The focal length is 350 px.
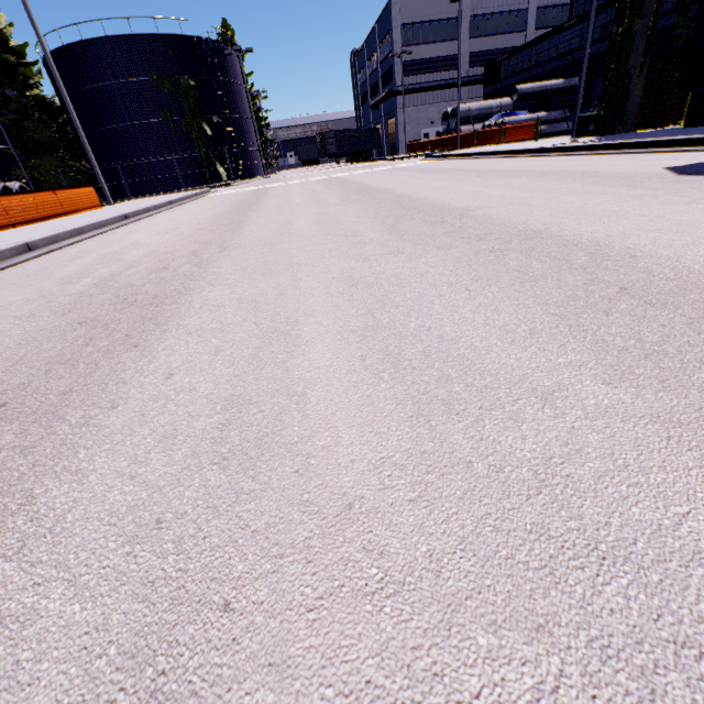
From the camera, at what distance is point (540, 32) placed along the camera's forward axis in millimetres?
41594

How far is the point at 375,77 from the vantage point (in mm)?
50031

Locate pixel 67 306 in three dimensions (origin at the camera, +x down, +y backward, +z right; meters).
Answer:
(-0.47, -3.60, -2.91)

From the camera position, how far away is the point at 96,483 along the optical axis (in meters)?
1.34

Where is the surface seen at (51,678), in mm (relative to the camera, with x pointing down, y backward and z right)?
(755, -814, -696)

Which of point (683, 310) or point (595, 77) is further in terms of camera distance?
point (595, 77)

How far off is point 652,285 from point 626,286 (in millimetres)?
143

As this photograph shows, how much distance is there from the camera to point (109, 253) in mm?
6332

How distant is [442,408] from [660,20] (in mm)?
33742

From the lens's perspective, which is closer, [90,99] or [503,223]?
[503,223]

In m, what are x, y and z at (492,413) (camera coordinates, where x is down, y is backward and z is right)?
(0.24, -1.40, 0.56)

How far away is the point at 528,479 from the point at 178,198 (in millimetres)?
20257

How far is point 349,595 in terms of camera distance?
2.90ft

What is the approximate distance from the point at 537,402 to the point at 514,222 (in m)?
3.56

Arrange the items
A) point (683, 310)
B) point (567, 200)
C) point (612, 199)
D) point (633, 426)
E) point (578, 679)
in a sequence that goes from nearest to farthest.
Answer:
point (578, 679) < point (633, 426) < point (683, 310) < point (612, 199) < point (567, 200)

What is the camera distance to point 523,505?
1.04 metres

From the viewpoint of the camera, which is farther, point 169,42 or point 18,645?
point 169,42

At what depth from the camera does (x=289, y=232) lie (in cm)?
575

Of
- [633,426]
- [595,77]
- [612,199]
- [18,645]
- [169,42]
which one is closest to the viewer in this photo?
[18,645]

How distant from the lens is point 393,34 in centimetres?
3947

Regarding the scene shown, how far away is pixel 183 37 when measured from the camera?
3175cm

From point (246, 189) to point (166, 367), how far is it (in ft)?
73.0

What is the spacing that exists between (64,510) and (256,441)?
0.69 m
